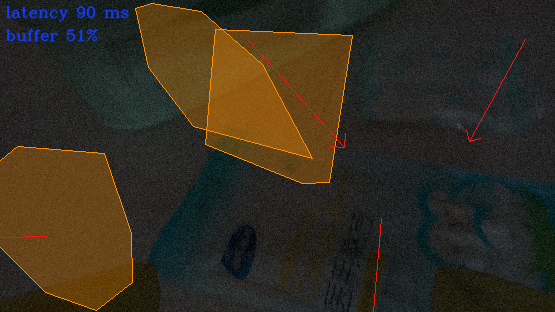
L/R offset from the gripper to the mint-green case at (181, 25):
Left by 5.7 cm
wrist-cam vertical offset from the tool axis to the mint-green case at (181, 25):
Up by 4.9 cm
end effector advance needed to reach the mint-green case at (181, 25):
11.8 cm
